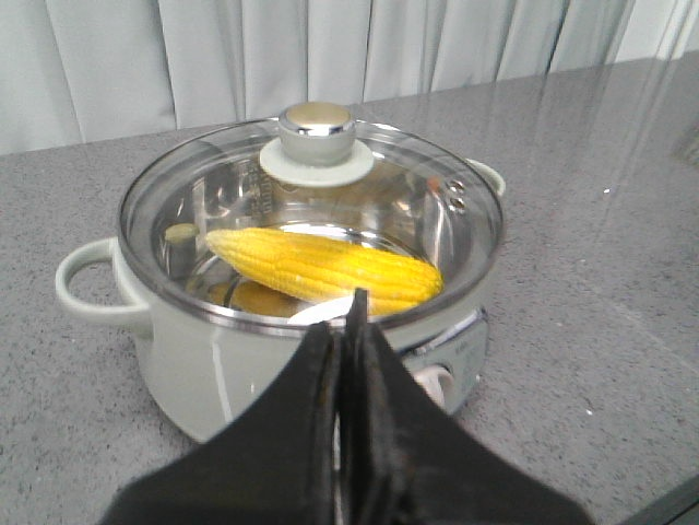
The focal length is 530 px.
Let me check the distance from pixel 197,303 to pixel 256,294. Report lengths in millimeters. 135 mm
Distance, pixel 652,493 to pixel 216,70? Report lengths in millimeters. 647 mm
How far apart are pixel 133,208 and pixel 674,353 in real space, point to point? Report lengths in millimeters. 420 mm
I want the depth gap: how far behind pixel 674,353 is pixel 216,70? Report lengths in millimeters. 279 mm
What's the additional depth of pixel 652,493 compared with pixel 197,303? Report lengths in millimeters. 75 mm
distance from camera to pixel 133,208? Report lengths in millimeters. 336 mm
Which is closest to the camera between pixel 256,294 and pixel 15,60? pixel 256,294
